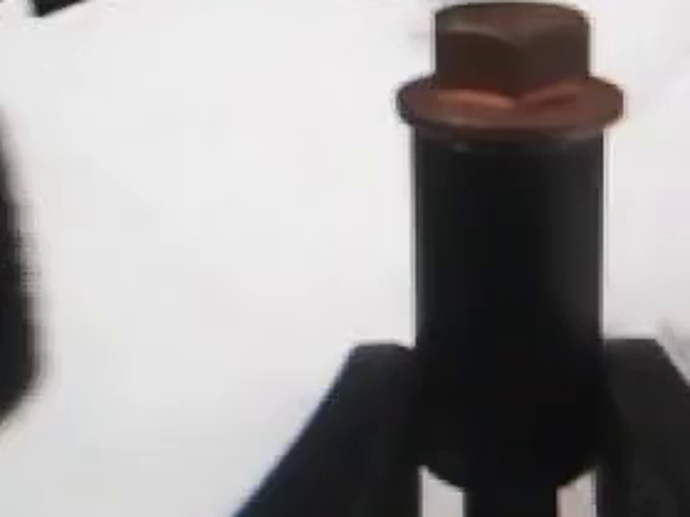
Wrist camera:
For this image, is the camera closer to point x=176, y=23 or not, when compared with the copper hex-head bolt near x=493, y=85?
no
Next: point x=241, y=332 or the black cylindrical sleeve near x=503, y=273, which is closer to the camera?
It looks like the black cylindrical sleeve near x=503, y=273 is nearer.
From this vantage point, how far off is point x=634, y=82?
Around 50.3 centimeters.
Depth reading at point x=223, y=77?
Approximately 60.7 centimeters.
Find which of point x=322, y=488 and point x=401, y=169 lies farther from the camera.
My answer is point x=401, y=169.
Point x=582, y=307 — depth?
That's 11.2 centimeters.
